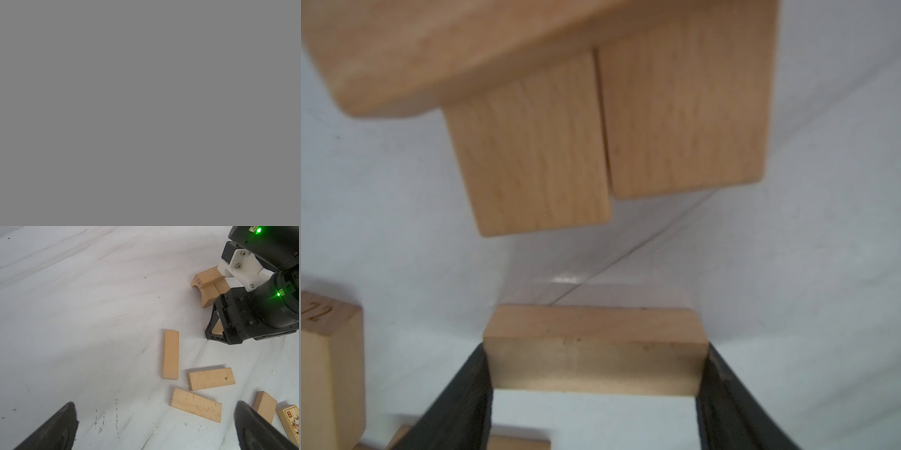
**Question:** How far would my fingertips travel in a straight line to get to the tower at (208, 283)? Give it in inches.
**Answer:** 10.3 inches

